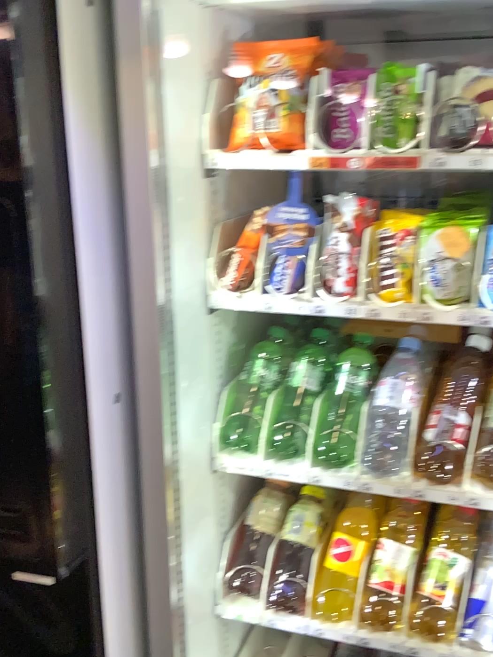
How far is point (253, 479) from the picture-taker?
4.43 ft

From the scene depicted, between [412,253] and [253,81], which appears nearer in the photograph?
[253,81]

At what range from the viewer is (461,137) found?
860mm

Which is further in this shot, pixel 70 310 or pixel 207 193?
pixel 207 193

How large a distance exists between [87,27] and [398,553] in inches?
35.9

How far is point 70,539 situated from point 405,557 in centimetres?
54

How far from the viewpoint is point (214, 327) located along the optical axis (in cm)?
123

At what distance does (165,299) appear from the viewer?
1.13m

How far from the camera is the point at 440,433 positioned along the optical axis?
1.15m

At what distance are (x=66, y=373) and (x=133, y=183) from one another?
0.86ft

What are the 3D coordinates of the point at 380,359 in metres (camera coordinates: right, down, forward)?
(0.26, 0.06, 1.46)

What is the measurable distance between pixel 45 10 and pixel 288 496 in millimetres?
885

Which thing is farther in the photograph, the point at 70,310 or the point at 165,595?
the point at 165,595

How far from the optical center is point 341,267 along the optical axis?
1.10 metres

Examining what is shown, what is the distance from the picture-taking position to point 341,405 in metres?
1.24

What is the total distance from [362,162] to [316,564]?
66cm

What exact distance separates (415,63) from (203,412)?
0.65 m

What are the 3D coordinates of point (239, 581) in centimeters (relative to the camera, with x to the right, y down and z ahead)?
(-1, 45, 133)

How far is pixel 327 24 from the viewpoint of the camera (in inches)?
44.7

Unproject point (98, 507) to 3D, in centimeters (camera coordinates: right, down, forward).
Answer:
(-21, 25, 106)

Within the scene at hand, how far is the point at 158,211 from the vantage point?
109cm
